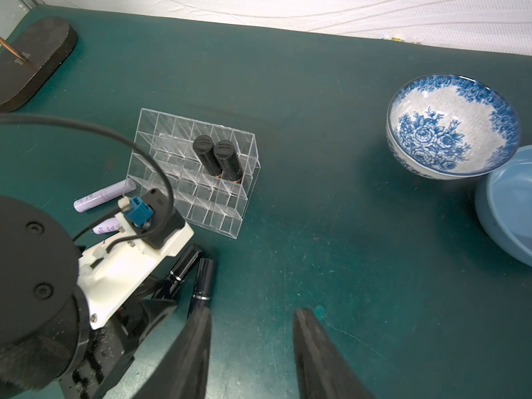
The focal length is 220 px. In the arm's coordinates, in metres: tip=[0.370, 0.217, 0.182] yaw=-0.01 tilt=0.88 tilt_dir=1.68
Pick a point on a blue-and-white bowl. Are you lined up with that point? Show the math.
Blue-and-white bowl: at (453, 128)
Spot straight below the gripper: (268, 308)
Error right in the picture ~ 0.227 m
Error up in the picture ~ 0.185 m
Picture right, in the arm's axes = (cos(yaw), sin(yaw)) = (cos(-0.01), sin(-0.01)) = (1.000, -0.010)
Picture up, in the arm's axes = (-sin(yaw), cos(yaw)) = (0.010, 1.000)
Move = error right * picture right + error up * picture up = 0.227 * (1.000, -0.010) + 0.185 * (0.010, 1.000) = (0.229, 0.183) m
New position = tip + move = (0.370, 0.217) + (0.229, 0.183) = (0.599, 0.400) m
Length of the move = sqrt(0.229**2 + 0.183**2) = 0.293 m
Lined up (within 0.02 m)? 0.293 >= 0.02, so no
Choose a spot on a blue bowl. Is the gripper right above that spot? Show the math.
Blue bowl: at (509, 196)
Spot straight below the gripper: (268, 308)
Error right in the picture ~ 0.266 m
Error up in the picture ~ 0.107 m
Picture right, in the arm's axes = (cos(yaw), sin(yaw)) = (cos(-0.01), sin(-0.01)) = (1.000, -0.010)
Picture up, in the arm's axes = (-sin(yaw), cos(yaw)) = (0.010, 1.000)
Move = error right * picture right + error up * picture up = 0.266 * (1.000, -0.010) + 0.107 * (0.010, 1.000) = (0.267, 0.104) m
New position = tip + move = (0.370, 0.217) + (0.267, 0.104) = (0.637, 0.321) m
Length of the move = sqrt(0.267**2 + 0.104**2) = 0.287 m
Lined up (within 0.02 m)? 0.287 >= 0.02, so no
